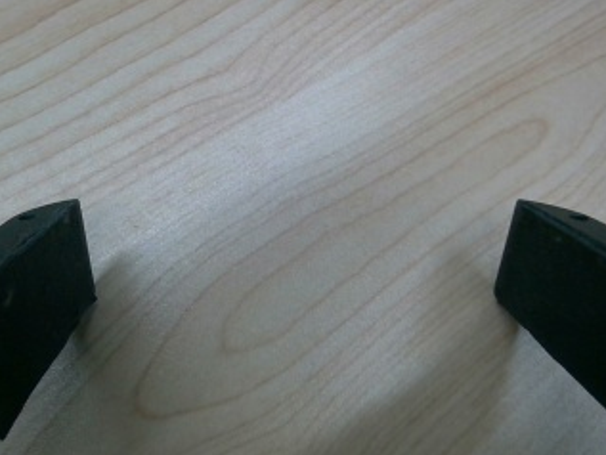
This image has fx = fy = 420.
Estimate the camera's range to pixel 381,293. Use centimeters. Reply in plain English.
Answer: In camera coordinates, pixel 381,293 has a depth of 9.9 cm.
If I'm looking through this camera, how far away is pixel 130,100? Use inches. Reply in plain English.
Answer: The z-distance from the camera to pixel 130,100 is 4.4 in.
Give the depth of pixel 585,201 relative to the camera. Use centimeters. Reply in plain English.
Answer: Pixel 585,201 appears at a camera distance of 11.4 cm.
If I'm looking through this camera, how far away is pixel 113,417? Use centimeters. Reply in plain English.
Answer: The distance between the lens and pixel 113,417 is 8.5 cm.
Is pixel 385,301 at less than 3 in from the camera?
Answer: No
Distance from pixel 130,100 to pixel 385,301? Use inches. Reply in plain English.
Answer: From pixel 385,301 to pixel 130,100 it is 3.4 in.
